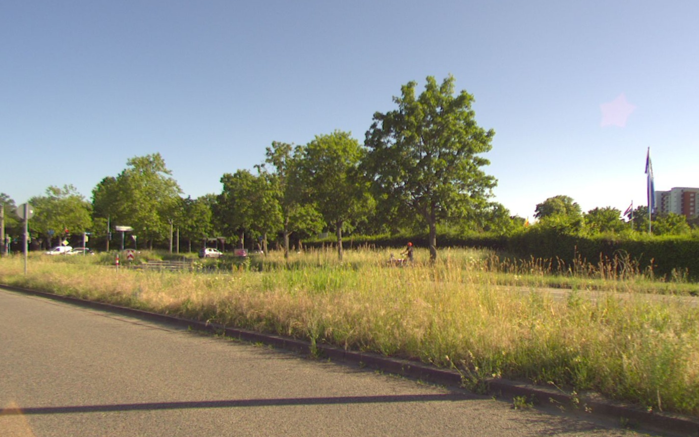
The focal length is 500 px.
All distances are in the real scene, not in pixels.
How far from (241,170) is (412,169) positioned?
38991 mm

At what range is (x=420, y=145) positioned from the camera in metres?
32.1

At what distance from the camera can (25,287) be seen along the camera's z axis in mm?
17159

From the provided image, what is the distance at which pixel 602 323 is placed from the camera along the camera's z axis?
21.0 feet

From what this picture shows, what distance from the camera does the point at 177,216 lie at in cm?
7025

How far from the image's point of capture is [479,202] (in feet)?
108

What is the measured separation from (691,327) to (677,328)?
43 cm

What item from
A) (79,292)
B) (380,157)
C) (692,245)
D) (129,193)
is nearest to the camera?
(79,292)

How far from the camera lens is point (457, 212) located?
31.7 m

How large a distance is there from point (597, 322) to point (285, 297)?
16.4 ft

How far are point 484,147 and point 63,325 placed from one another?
29.2 meters

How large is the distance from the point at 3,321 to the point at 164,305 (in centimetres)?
292

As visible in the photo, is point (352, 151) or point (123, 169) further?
point (123, 169)

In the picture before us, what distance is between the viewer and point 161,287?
12.6 meters

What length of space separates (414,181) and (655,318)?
1071 inches

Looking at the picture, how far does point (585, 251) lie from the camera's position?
26.3 meters

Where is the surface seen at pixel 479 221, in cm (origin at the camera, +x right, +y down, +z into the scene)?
(840, 19, 3198)

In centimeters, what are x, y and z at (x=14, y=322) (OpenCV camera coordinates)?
(-642, 195, 1013)

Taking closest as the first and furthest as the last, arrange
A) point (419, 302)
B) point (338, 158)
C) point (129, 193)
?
point (419, 302), point (338, 158), point (129, 193)

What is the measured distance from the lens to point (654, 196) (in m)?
32.4

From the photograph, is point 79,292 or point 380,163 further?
point 380,163

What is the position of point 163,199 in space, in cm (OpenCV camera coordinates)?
(-2390, -237, 6711)
